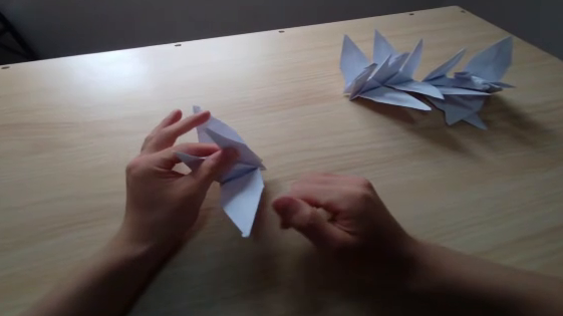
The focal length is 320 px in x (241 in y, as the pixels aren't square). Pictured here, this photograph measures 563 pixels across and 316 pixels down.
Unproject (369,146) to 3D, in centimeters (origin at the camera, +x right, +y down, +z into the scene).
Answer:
(9.7, -1.8, 37.4)

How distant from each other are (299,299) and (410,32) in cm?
52.3

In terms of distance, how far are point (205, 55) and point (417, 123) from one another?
322 millimetres

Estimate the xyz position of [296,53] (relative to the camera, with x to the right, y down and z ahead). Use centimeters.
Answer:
(2.5, -21.0, 46.4)

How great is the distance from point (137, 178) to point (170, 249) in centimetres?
7.5

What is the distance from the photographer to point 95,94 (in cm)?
40.5

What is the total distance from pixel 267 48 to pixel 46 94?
0.325 m

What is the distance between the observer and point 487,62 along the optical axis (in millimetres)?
369

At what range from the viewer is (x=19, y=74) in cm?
41.6

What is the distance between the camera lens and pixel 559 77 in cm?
43.9

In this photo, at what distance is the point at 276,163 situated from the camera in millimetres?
360

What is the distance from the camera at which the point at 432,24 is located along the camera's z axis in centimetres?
52.2

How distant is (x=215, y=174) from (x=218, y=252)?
0.088m

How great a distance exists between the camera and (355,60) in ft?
1.264

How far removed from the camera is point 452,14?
0.530 m

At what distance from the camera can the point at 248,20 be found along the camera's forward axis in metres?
0.956

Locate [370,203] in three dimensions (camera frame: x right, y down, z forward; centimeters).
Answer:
(6.1, 3.8, 25.0)
